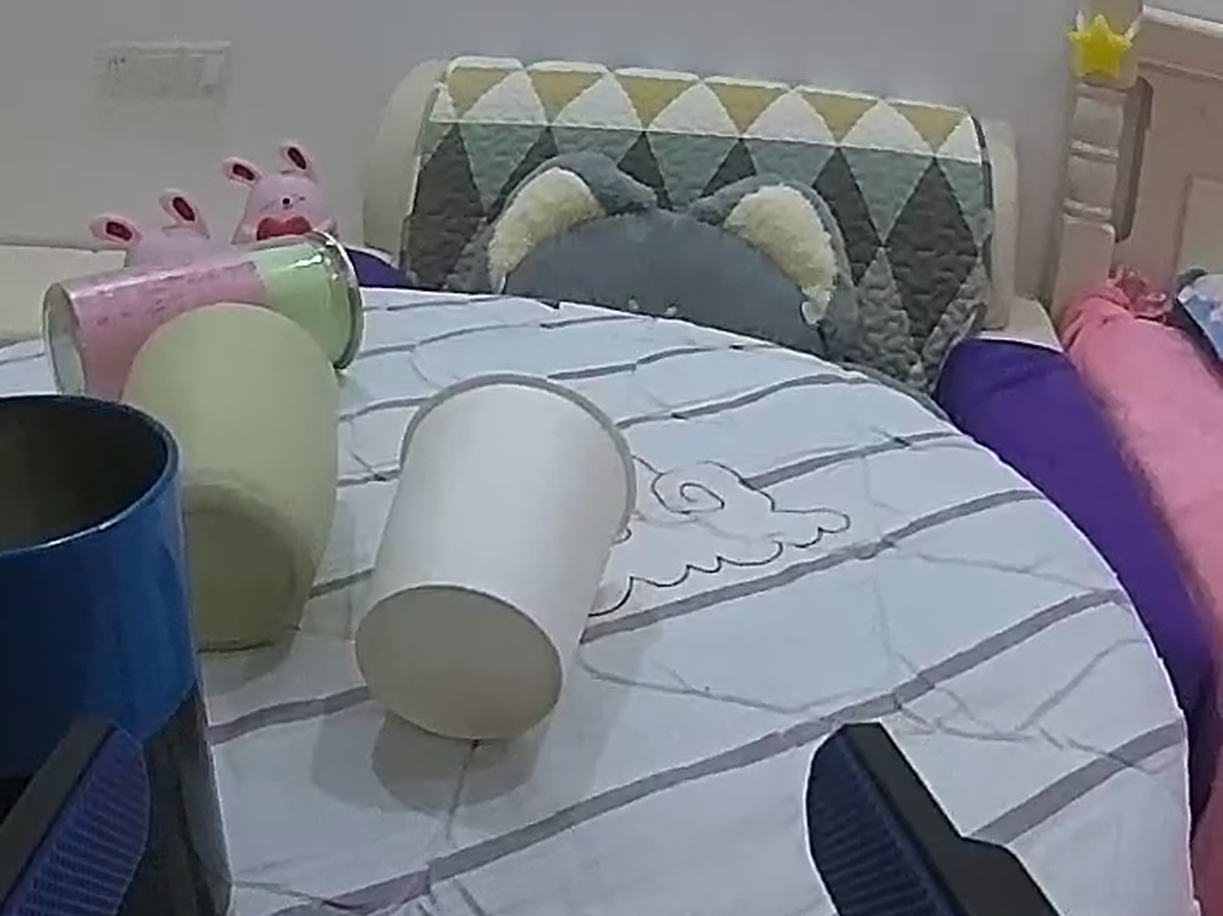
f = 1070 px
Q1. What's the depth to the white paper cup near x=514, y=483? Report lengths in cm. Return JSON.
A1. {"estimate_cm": 27.9}

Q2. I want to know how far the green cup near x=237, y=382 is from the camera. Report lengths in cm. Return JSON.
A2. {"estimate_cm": 32.1}

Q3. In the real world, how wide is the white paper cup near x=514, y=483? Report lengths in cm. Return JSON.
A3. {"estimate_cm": 5.7}

